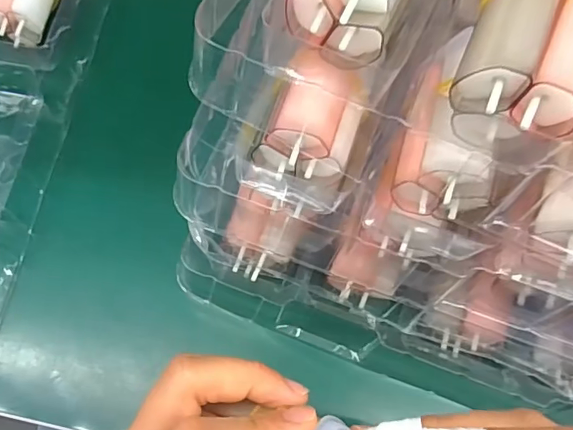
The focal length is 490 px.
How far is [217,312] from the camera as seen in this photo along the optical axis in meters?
0.249

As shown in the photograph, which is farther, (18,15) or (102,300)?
(18,15)

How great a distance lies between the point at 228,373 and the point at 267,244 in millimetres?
81

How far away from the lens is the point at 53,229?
10.04 inches

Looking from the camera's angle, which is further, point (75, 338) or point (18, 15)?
point (18, 15)

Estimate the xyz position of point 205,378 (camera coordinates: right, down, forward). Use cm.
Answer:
(-2.9, 5.8, 16.3)

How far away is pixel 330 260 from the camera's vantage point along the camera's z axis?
242 mm

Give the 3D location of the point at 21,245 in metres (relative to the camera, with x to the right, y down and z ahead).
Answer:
(-0.143, 0.017, 0.244)

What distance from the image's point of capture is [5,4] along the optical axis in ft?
0.896

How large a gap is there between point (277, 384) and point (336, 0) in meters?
0.128

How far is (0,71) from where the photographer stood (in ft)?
0.940

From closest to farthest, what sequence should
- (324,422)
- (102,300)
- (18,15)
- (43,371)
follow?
1. (324,422)
2. (43,371)
3. (102,300)
4. (18,15)

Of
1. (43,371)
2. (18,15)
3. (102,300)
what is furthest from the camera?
(18,15)

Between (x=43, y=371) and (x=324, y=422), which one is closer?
(x=324, y=422)

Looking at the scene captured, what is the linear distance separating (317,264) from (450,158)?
0.268ft

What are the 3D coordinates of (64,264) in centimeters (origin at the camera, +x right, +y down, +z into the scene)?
(-12.1, 2.7, 24.8)

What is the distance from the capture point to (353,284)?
24.3 centimetres

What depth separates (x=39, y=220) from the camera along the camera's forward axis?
0.834ft

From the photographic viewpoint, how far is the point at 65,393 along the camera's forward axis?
0.723 feet

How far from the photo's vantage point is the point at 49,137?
275mm

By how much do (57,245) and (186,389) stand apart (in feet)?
0.450

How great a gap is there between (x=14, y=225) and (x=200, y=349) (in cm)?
12.2

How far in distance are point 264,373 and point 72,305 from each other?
0.404 ft
